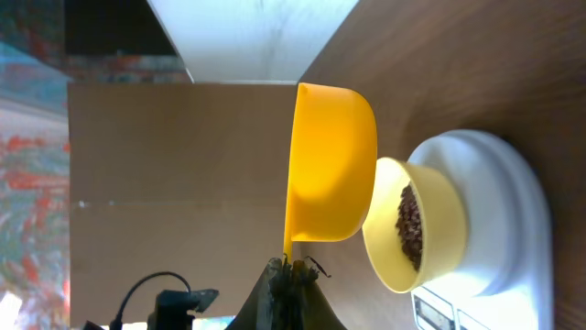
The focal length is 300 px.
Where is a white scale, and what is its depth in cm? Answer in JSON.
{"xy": [493, 296], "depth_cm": 22.8}
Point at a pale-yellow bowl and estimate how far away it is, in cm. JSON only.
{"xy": [444, 224], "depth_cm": 21.9}
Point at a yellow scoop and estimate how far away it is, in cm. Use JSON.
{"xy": [332, 159], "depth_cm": 9.4}
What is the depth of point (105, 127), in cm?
96.6
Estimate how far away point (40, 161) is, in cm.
226.1
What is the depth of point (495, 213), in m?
0.210
